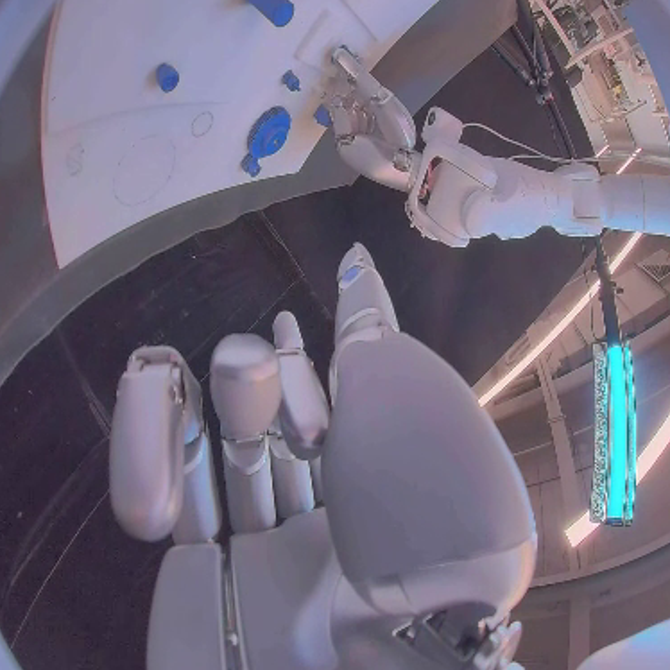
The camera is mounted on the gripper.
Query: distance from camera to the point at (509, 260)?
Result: 98.7 centimetres
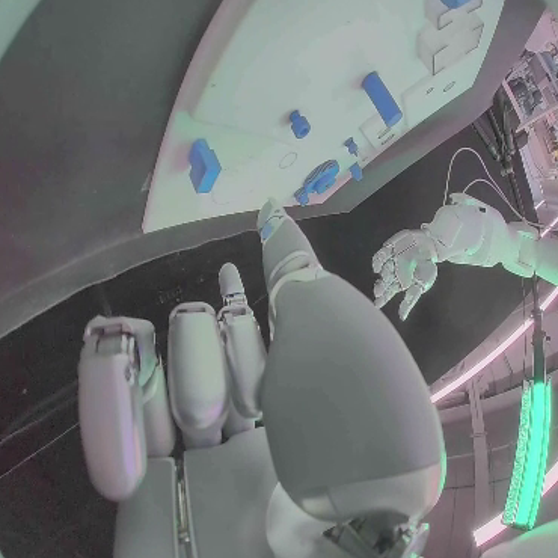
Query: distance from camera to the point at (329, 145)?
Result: 23.8 centimetres
